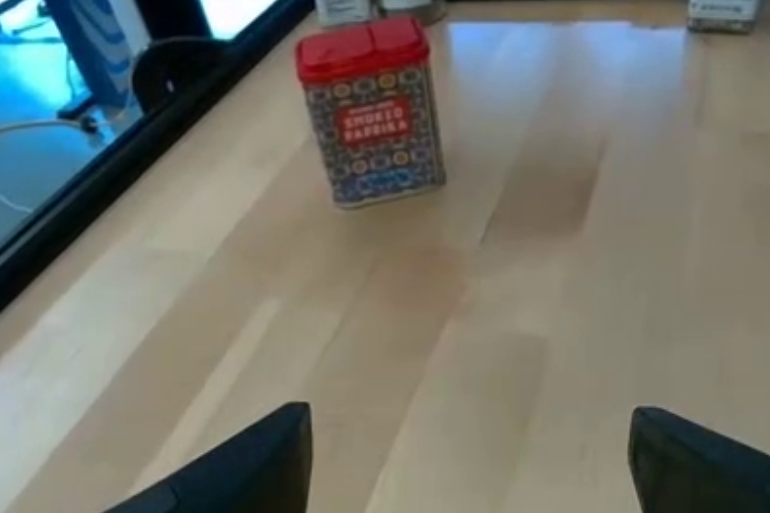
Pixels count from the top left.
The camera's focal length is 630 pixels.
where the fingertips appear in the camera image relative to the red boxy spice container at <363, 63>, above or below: Below.
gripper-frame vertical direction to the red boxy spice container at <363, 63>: Up.
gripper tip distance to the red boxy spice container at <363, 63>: 0.24 m.
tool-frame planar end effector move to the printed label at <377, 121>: Left 0.02 m, then up 0.04 m.
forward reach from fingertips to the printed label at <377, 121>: 0.24 m.
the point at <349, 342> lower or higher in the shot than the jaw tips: Higher.
